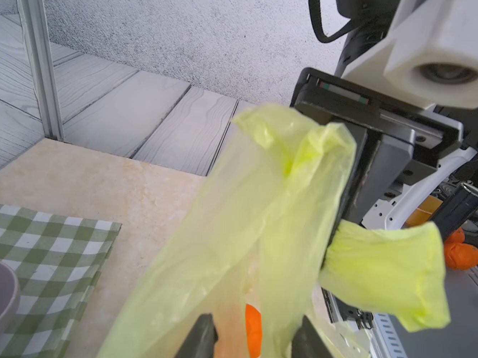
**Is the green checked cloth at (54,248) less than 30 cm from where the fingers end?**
no

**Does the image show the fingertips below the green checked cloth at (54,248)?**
yes

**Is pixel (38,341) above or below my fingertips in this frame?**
below

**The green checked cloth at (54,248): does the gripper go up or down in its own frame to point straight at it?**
down

